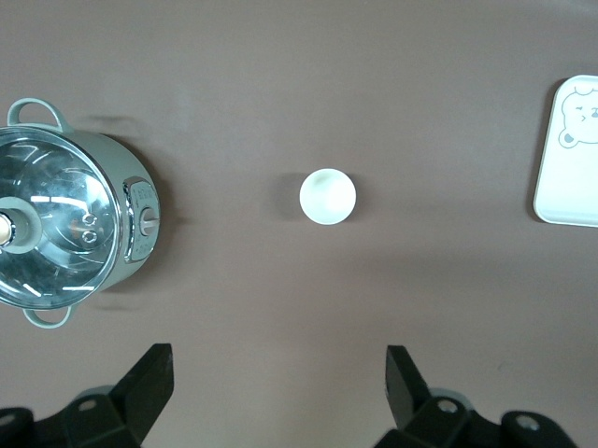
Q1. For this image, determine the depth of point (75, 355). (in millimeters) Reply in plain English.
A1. Seen from the camera, point (75, 355) lies at a depth of 643 mm.

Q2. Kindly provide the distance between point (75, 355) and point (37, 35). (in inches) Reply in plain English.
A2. The 3D distance between point (75, 355) and point (37, 35) comes to 21.0 in.

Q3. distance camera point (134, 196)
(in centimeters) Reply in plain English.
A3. Point (134, 196) sits 48.7 cm from the camera.

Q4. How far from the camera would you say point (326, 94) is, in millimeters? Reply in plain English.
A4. Point (326, 94) lies at roughly 556 mm from the camera.

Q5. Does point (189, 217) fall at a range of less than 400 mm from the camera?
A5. No

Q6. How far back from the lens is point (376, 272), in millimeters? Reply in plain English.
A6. Looking through the camera, point (376, 272) is about 599 mm away.

